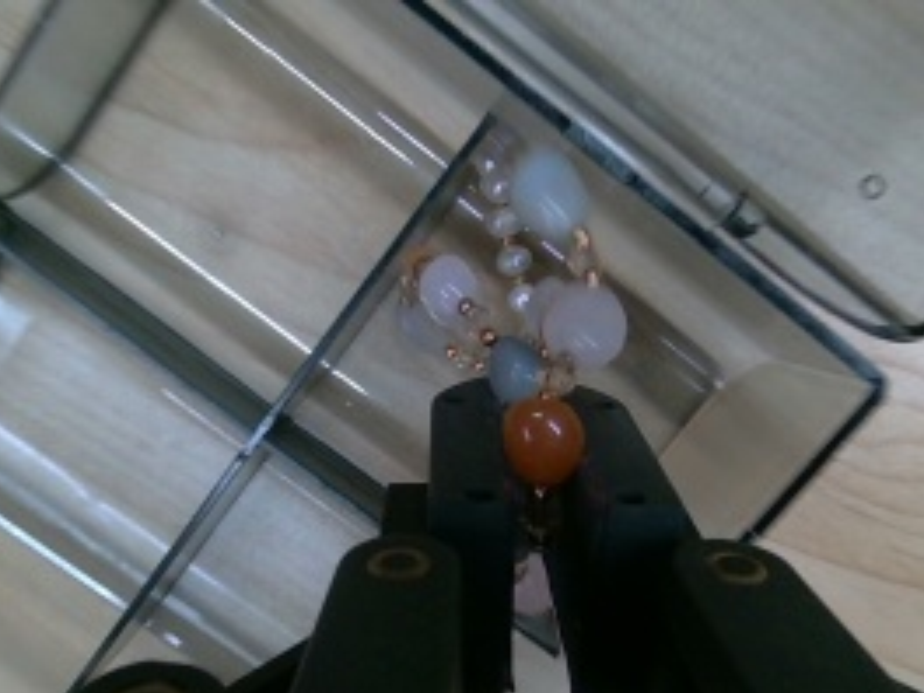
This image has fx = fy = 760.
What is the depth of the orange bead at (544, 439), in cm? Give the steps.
Physical size ≈ 1.1 cm
Edge pixels: (544, 397), (544, 484)
Size in pixels = 484 - 397 = 87 px
Depth = focal length × physical size / size in pixels = 760 × 1.1 / 87 = 9.6 cm
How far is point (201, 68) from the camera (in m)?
0.131
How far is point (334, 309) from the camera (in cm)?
13.9
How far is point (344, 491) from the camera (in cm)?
14.6
